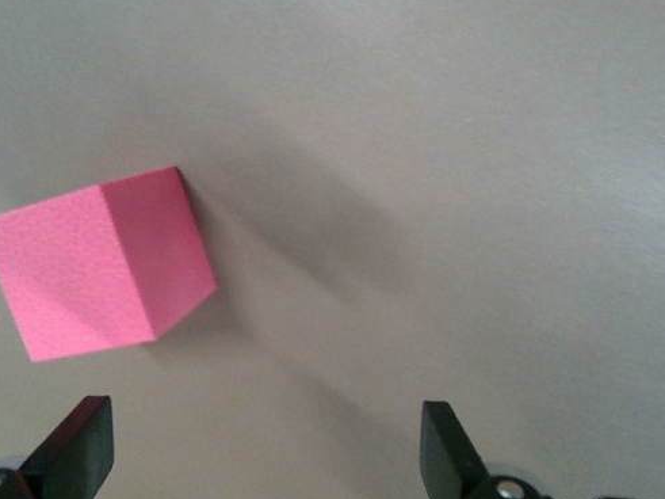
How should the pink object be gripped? Gently, by two opposite sides
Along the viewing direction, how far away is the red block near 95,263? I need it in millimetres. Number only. 185
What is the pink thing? It is a plain block shaped like a cube.
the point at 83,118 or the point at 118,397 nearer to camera point at 83,118
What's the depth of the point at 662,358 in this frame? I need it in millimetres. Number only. 215
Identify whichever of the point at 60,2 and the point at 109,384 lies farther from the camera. point at 109,384
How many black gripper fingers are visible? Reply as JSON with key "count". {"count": 2}
